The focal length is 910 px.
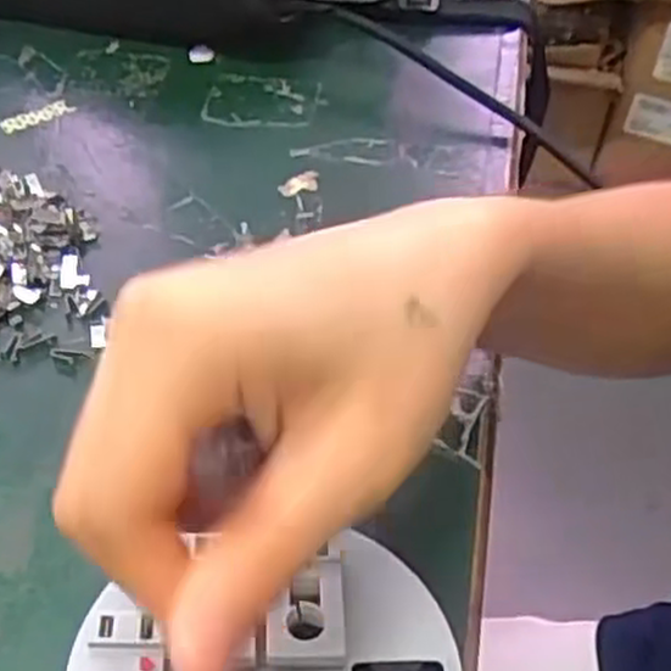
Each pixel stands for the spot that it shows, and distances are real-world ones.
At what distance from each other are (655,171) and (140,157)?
1320 millimetres

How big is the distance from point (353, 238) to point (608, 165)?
1.475 meters

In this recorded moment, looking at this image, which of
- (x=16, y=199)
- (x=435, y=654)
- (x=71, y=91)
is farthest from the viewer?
(x=71, y=91)

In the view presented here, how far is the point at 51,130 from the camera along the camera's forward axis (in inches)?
17.44

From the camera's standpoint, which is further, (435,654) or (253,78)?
(253,78)

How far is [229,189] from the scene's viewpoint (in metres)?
0.405

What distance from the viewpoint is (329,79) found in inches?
19.10

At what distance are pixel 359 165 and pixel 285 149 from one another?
36 millimetres

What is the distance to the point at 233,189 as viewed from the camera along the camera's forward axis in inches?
15.91

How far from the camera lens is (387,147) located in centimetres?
43.5

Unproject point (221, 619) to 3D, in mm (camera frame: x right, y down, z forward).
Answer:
(-21, 51, 159)

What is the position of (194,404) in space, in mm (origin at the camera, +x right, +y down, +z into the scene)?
(-28, 13, 173)

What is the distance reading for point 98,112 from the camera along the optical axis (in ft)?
1.489

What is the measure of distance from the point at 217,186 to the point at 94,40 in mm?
160

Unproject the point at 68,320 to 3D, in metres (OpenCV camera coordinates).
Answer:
(-0.104, -0.005, 0.346)

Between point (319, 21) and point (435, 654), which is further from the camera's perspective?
point (319, 21)

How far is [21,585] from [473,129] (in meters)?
0.303

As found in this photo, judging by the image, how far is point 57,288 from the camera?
35.9cm

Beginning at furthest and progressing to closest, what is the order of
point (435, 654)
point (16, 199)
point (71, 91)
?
point (71, 91) > point (16, 199) > point (435, 654)

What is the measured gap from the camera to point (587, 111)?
4.977 ft

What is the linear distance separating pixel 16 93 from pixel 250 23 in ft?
0.421

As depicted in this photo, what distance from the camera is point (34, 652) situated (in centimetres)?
25.2

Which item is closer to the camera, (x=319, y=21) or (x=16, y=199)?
(x=16, y=199)
